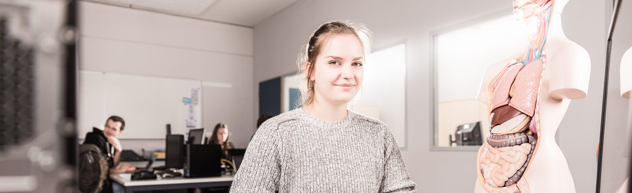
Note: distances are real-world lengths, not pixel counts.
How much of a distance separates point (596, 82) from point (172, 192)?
4.59 m

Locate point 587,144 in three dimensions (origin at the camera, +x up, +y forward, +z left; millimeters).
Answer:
(-299, 2617, -1676)

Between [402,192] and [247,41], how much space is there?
6.17 metres

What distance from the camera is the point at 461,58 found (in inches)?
143

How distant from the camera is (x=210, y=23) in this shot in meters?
6.68

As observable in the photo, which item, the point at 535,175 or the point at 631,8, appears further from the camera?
the point at 535,175

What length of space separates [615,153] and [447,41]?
10.8 ft

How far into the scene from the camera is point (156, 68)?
6.16m

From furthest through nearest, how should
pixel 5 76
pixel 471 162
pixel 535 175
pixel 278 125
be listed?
1. pixel 471 162
2. pixel 535 175
3. pixel 278 125
4. pixel 5 76

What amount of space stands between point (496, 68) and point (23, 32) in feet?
7.05

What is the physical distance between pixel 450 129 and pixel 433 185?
1.69 feet

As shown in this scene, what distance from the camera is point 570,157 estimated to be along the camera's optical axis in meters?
2.73

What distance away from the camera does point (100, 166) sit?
3.16m

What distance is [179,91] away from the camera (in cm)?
629

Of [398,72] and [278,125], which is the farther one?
[398,72]

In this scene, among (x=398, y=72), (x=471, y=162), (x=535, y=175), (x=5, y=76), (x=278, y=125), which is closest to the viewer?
(x=5, y=76)

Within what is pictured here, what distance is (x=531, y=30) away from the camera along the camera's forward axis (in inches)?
74.6

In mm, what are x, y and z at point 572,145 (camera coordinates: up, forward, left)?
(-314, 2721, -1641)

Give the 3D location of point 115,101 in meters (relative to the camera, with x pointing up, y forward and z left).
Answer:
(-0.06, 5.79, 2.73)

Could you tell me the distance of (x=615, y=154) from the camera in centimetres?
60

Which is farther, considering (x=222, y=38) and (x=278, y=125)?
(x=222, y=38)

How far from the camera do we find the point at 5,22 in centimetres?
23

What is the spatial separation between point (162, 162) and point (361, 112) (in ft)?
9.98
